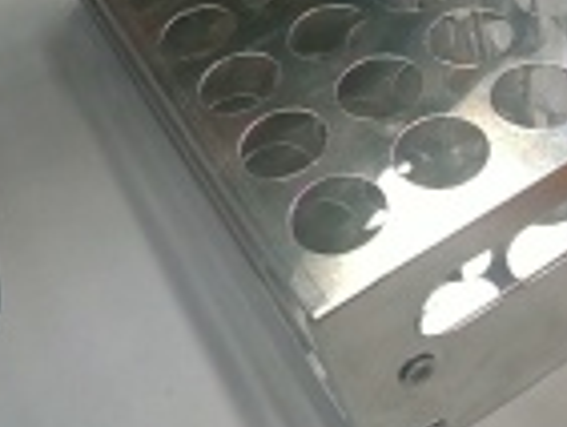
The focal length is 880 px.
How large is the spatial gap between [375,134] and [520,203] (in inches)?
1.27

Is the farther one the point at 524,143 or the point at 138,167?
the point at 138,167

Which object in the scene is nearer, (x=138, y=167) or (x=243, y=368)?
(x=243, y=368)

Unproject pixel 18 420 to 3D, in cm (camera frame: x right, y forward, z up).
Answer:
(-7.0, 24.3, -5.5)

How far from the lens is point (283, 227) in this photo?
16.6 centimetres

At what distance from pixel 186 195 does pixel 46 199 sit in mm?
50

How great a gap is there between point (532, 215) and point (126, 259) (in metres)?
0.141

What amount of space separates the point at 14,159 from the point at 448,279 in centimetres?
18.7

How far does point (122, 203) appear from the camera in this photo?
28.4 cm

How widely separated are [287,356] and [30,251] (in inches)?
3.79

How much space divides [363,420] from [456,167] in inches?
2.25

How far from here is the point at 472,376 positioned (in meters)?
0.193

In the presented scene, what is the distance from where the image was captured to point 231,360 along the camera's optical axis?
23.7cm

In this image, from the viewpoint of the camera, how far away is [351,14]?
0.654 ft

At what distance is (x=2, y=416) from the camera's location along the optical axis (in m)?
0.245

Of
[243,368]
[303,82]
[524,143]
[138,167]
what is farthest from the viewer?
[138,167]

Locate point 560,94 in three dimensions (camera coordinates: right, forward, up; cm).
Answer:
(5.5, 16.9, 2.4)

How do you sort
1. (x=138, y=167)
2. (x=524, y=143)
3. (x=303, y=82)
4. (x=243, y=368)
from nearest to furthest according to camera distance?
(x=524, y=143) < (x=303, y=82) < (x=243, y=368) < (x=138, y=167)

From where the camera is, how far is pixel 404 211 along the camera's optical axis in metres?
0.161

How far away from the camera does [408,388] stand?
0.183 m

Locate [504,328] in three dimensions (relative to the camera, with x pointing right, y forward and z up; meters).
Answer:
(0.048, 0.186, -0.024)

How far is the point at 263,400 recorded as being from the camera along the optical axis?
0.745 feet

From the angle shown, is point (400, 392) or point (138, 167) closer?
point (400, 392)
